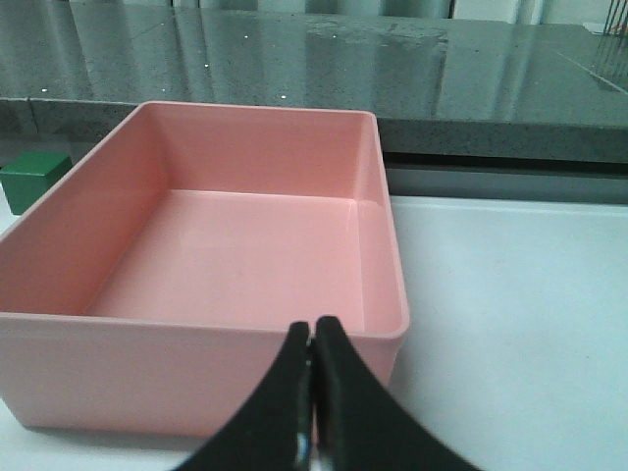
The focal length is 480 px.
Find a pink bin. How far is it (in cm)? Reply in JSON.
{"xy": [212, 226], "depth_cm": 48.0}
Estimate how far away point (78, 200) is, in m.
0.362
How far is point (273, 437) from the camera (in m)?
0.068
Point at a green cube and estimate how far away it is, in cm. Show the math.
Position in the image: (33, 172)
Edge pixels: (6, 196), (53, 153)
Span in pixels = √((53 - 6)² + (196 - 153)²) = 64 px
Physical span ≈ 6.2 cm
Distance = focal length × physical span / span in pixels = 480 × 6.2 / 64 = 46.5 cm
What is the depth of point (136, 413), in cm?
27.8
